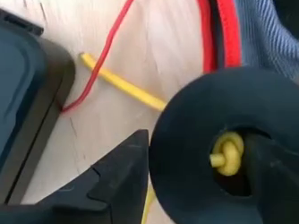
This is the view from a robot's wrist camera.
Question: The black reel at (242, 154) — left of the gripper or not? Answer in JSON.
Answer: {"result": false}

